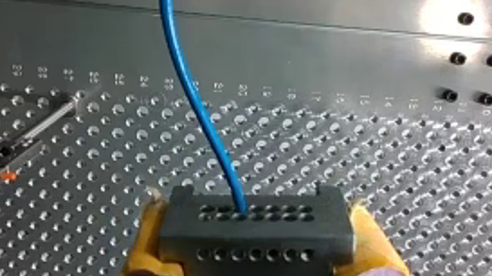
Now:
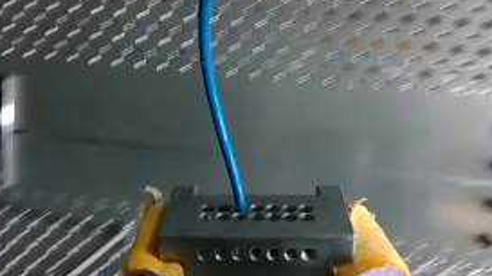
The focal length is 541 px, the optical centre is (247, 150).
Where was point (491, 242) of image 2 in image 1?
[453, 98]
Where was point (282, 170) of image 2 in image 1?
[244, 29]
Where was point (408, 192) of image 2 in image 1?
[375, 49]
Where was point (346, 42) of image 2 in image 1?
out of view
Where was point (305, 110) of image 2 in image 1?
out of view
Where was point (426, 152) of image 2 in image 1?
[394, 5]
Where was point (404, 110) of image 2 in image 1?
out of view
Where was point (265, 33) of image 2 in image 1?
out of view
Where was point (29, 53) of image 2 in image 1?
out of view
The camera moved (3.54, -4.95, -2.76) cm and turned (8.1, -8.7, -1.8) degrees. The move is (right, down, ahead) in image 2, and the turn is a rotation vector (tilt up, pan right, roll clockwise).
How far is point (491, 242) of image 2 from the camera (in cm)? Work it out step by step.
In image 1: (453, 98)
Lens distortion: small
Corrected for the turn = (453, 98) rotated by (-8.1, 8.7, 1.8) degrees = (553, 182)
Disparity in x = 553 - 491 = 62 px
Pixels from centre = 553 - 247 = 306 px
Depth = (focal length × move right - pixels from centre × move ahead) / disparity = (541 × 3.54 - 306 × (-2.76)) / 62 = (1915.14 - (-844.56)) / 62 = 2759.7 / 62 = 44.5 cm
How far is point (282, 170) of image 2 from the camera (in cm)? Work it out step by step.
In image 1: (244, 29)
Lens distortion: small
Corrected for the turn = (244, 29) rotated by (-8.1, 8.7, 1.8) degrees = (329, 108)
Disparity in y = 108 - 170 = -62 px
Pixels from centre = 108 - 150 = -42 px
Depth = (focal length × move down - pixels from centre × move ahead) / disparity = (541 × (-4.95) - (-42) × (-2.76)) / (-62) = (-2677.95 - 115.92) / (-62) = -2793.87 / (-62) = 45.1 cm
